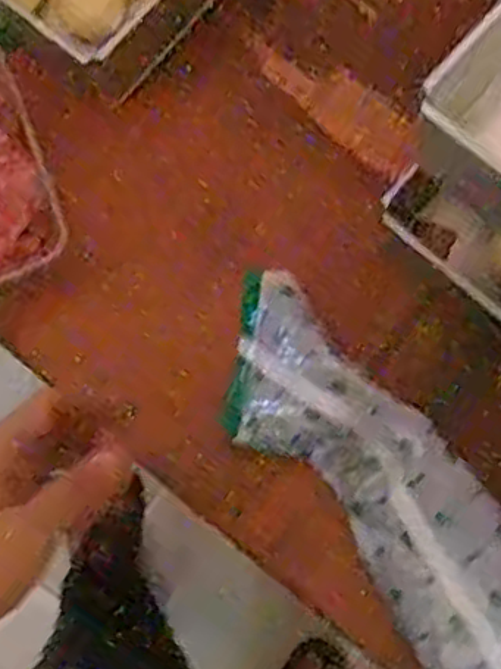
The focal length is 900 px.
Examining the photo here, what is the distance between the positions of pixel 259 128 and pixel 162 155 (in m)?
0.072

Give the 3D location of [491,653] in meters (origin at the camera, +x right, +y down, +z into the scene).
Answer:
(0.139, 0.184, 0.500)

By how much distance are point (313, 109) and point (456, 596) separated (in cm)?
35.3

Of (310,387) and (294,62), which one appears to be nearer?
(310,387)

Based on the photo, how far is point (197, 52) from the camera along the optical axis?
63.7cm

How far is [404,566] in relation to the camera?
1.709 feet

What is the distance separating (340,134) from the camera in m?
0.661

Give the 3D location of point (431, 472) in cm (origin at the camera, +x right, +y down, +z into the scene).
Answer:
(10.8, 8.3, 53.1)

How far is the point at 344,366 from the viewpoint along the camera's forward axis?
1.804 feet

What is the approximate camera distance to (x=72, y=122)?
0.620 meters

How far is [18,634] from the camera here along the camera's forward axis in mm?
945

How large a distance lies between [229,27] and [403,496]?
0.339 meters

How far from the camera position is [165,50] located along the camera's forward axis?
630 mm

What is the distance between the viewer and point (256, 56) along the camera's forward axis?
64.6cm

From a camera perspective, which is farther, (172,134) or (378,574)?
(172,134)

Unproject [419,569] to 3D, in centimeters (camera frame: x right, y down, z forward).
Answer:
(9.9, 13.8, 51.6)

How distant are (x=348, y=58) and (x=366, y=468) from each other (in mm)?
300

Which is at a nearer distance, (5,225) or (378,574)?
(378,574)

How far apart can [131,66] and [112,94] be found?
2.2 centimetres

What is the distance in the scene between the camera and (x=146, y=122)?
636 mm
